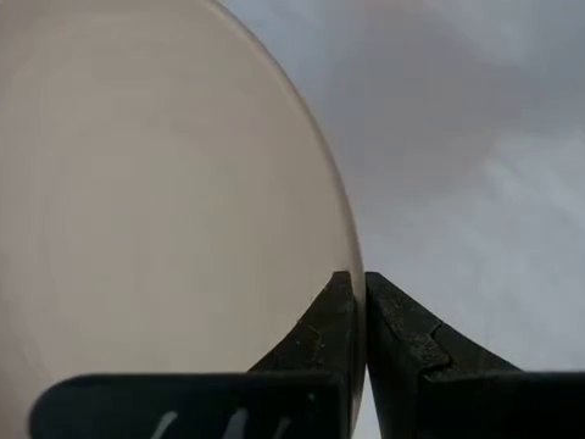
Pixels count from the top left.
Query: From where the camera sits, does the spot at (227, 300) lie nearer than the spot at (453, 127)? (Y/N)
Result: Y
Query: What's the depth to the spot at (248, 53)? In m, please. Digits only.
Result: 0.126
Query: The spot at (460, 148) nearer to the lens than the spot at (324, 354)? (Y/N)
Result: N
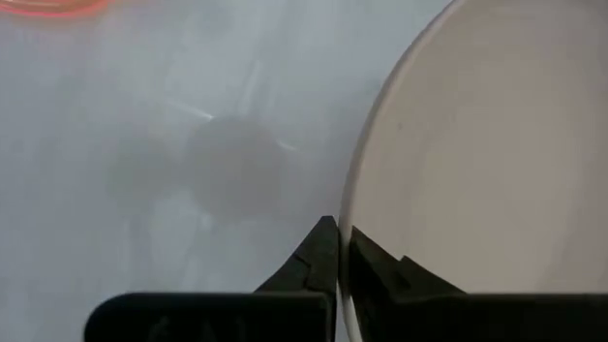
Query: From where the camera sits, does the spot at (106, 171) lie nearer than the spot at (499, 160)? (Y/N)
Result: N
Query: What's the depth to the spot at (17, 228)? In m, please. Digits only.
Result: 0.244
Query: The spot at (506, 151) nearer to the lens than the spot at (343, 243)? (Y/N)
Result: N
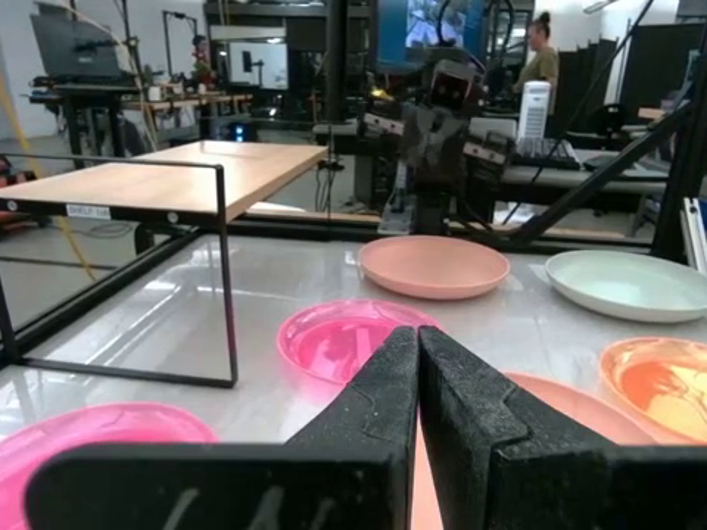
Query: From where the camera sits, does the spot at (352, 147) lie nearer than the spot at (130, 147)? (Y/N)
Result: Y
Query: What's the depth to the spot at (442, 64)? In m, please. Digits only.
Result: 0.549
Query: The spot at (588, 118) nearer to the lens than the spot at (685, 270)? (Y/N)
Result: N
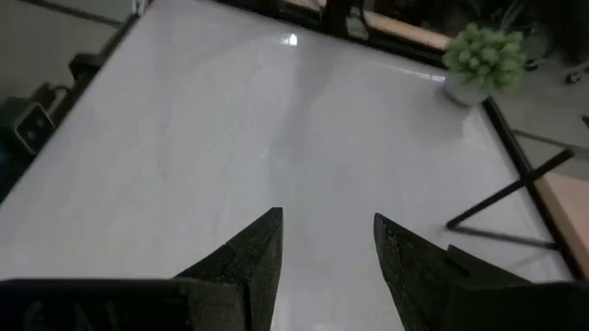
Query: From where the camera sits, does the spot at (362, 18) lie nearer than the spot at (84, 169)? (Y/N)
Result: N
Query: What's the depth to the spot at (301, 194)? In m, please. Digits only.
Result: 0.387
Query: The spot at (468, 279) nearer to the lens than the spot at (114, 195)? (Y/N)
Result: Y
